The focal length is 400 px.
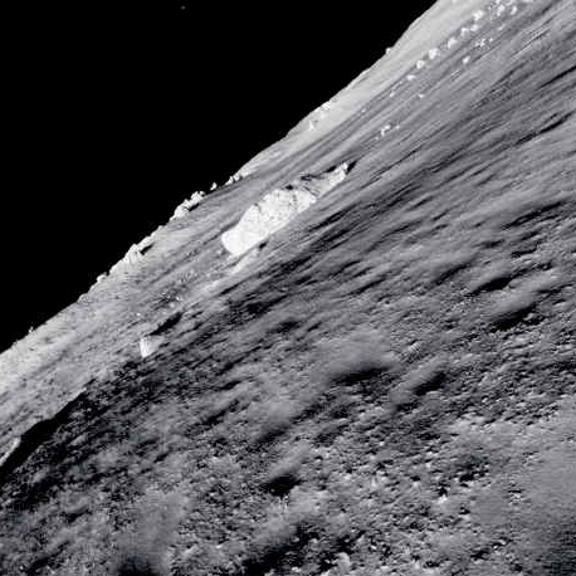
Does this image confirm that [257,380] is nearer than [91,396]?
Yes

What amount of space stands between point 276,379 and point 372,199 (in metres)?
10.5

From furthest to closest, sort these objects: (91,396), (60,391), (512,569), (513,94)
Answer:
1. (60,391)
2. (91,396)
3. (513,94)
4. (512,569)

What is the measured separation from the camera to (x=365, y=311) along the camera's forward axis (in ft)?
26.1

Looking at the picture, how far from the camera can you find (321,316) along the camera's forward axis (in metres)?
9.18

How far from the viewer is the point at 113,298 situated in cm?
7033

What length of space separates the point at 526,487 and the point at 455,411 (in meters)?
1.16

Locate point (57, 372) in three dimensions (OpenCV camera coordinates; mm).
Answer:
(-23848, 8798, 41585)

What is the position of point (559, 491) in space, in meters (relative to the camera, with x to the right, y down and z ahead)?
(2.06, 1.54, 3.03)

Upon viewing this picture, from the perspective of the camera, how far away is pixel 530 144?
979 centimetres

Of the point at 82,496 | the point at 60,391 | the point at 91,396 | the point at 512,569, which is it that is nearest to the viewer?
the point at 512,569

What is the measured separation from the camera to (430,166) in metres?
14.4

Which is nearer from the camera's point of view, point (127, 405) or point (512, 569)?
point (512, 569)

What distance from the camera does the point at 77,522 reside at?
8.02 meters

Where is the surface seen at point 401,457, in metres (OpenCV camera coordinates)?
(1.22, 1.82, 4.30)

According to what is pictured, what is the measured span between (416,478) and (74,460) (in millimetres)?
11217

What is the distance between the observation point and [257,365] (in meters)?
9.13

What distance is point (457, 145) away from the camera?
14290mm

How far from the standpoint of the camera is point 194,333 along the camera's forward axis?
16.3 meters

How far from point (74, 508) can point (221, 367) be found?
14.3ft

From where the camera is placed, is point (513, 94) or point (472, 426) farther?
point (513, 94)

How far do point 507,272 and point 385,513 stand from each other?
156 inches

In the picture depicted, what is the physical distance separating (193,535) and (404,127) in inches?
1107
